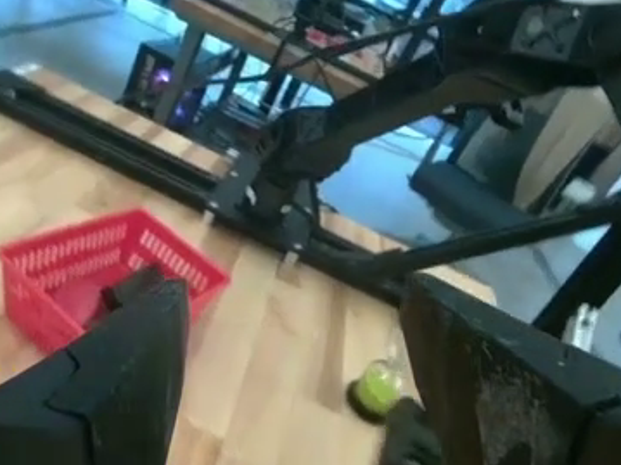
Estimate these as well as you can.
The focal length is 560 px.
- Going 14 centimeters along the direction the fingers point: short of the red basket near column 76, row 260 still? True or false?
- True
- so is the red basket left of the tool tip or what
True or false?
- True
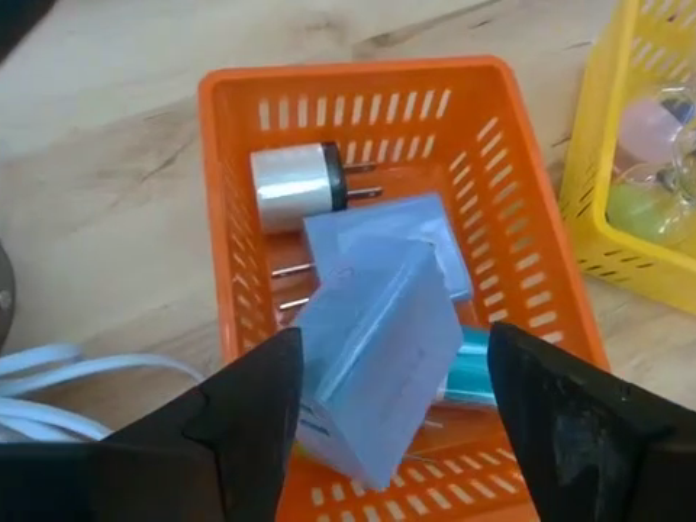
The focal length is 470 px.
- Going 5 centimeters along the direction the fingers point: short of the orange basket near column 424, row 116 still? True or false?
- True
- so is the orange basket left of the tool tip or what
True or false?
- False
